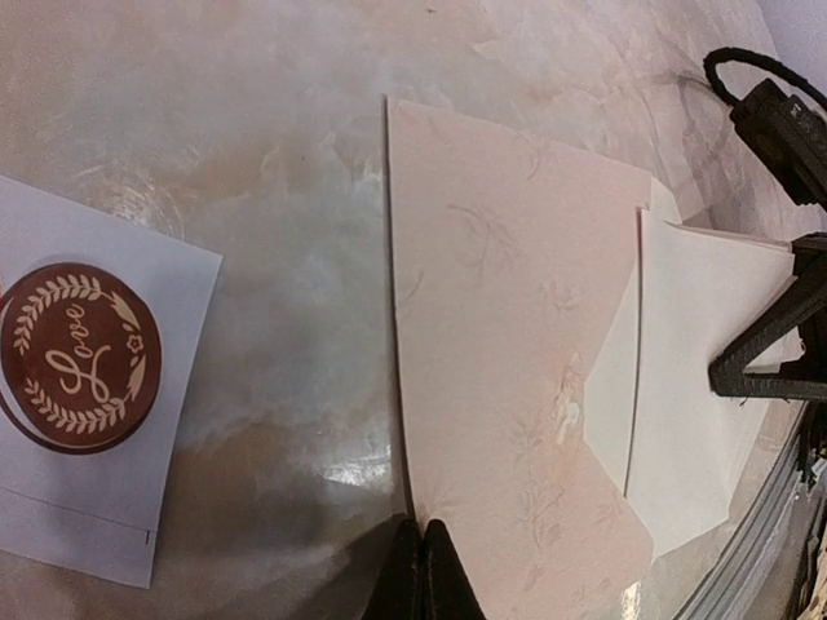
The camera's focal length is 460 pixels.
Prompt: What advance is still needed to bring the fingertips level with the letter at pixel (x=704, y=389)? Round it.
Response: around 3 inches

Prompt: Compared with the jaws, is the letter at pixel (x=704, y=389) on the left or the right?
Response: right

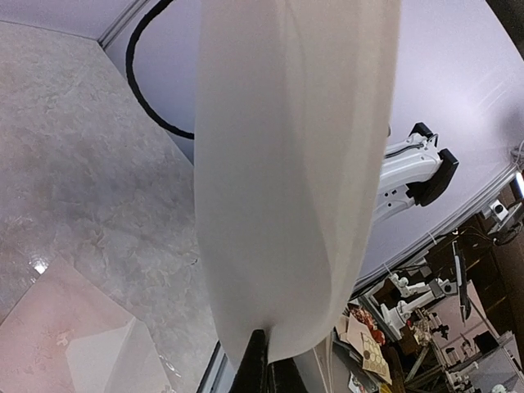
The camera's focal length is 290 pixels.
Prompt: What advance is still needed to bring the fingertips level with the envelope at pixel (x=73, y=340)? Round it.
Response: around 3 inches

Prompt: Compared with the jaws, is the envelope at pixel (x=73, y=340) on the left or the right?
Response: left

